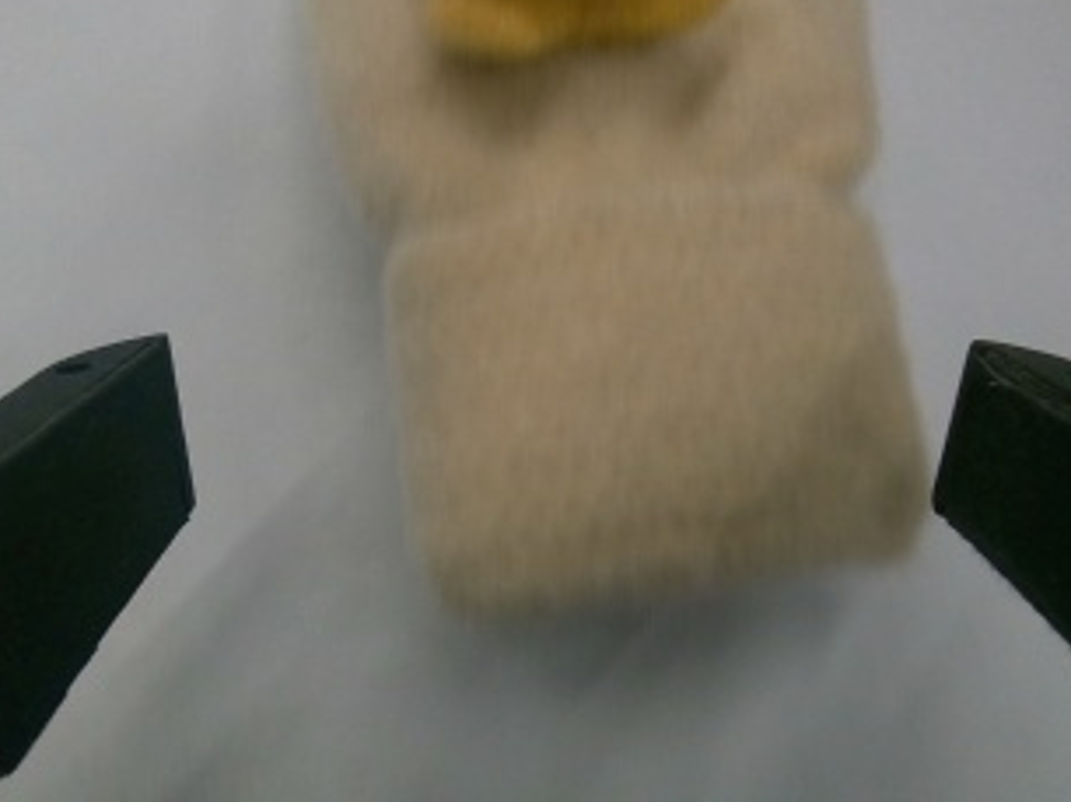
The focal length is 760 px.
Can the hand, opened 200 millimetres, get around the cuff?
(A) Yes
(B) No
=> (A) Yes
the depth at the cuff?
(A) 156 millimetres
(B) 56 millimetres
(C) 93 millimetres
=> (C) 93 millimetres
